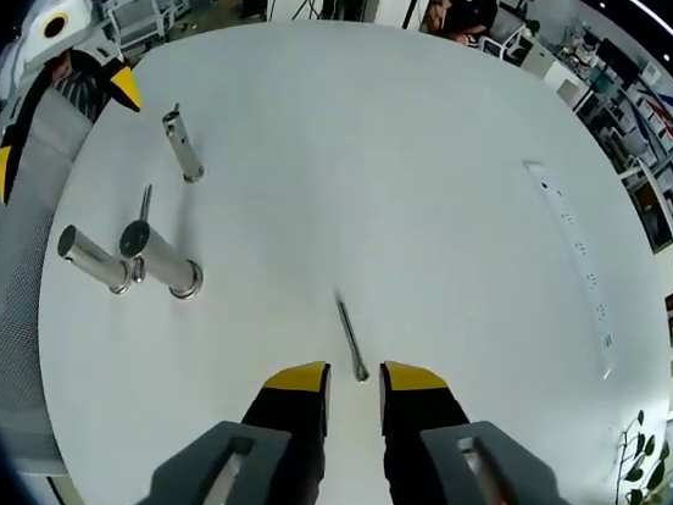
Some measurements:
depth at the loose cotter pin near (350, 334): 150 millimetres.
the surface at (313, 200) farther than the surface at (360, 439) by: 61 millimetres.
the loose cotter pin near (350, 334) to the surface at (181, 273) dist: 106 millimetres.
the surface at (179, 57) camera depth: 277 millimetres.
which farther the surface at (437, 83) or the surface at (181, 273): The surface at (437, 83).
